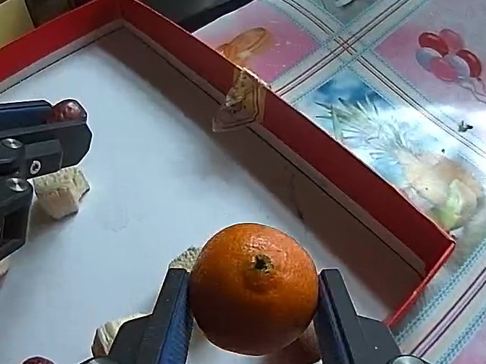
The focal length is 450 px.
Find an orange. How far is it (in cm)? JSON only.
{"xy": [251, 278], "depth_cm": 10.2}
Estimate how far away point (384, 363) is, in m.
0.079
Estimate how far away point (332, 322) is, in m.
0.095
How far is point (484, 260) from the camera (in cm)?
18.0
